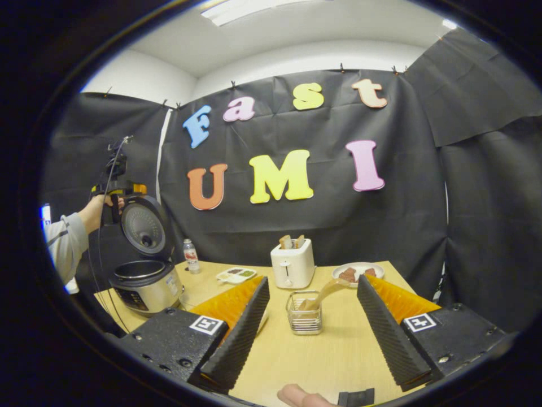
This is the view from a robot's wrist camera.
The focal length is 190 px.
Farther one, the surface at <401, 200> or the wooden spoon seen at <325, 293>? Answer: surface at <401, 200>
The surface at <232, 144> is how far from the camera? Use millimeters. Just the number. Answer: 1121
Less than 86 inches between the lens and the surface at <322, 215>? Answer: Yep
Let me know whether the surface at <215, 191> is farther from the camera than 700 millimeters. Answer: Yep
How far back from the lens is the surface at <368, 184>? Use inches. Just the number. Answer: 31.8
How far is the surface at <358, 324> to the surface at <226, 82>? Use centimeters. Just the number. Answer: 208.7
